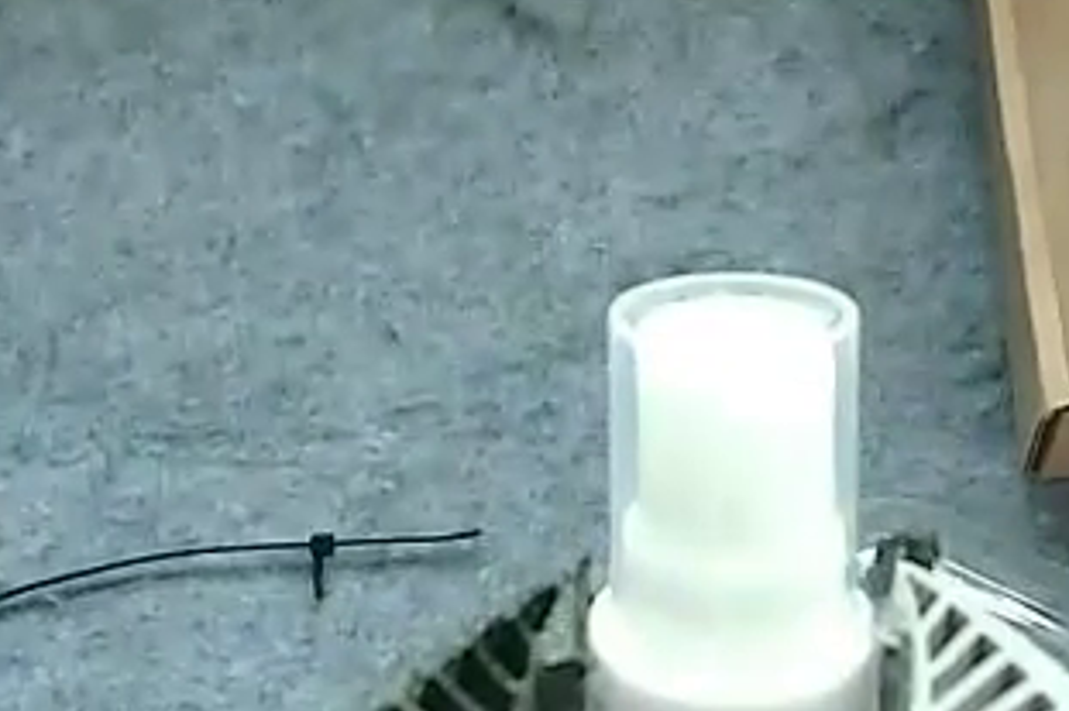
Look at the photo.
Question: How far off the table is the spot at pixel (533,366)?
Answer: It's 0.000m up.

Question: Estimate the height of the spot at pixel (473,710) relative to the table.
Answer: Its height is 0.202m.

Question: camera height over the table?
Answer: It's 0.316m up.

